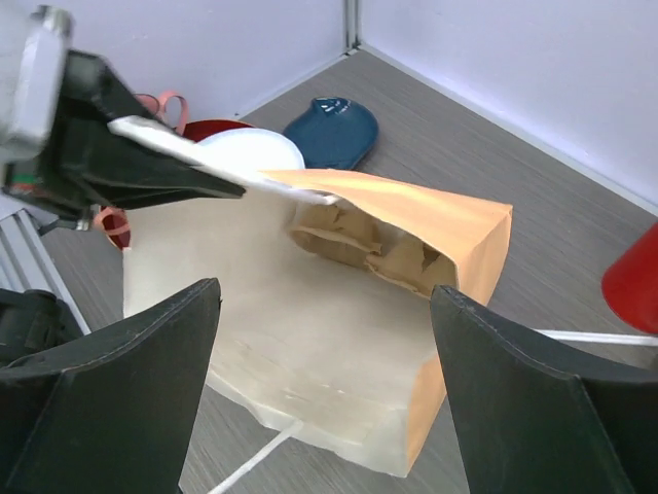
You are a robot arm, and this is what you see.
### Give me the direct distance from point 562,84 to point 136,402. (Unit: meters) Digits only.
0.716

### Estimate how far from the lens point 273,439 is. (Unit: meters) Digits only.
0.430

### Say the depth of point 534,142. (Unit: meters) Digits only.
0.672

### Roughly how far is point 311,165 from point 534,142 in the actual scene (meters)? Digits only.
0.377

### How far from point 45,446 is point 273,439 (meters)? Digits only.
0.409

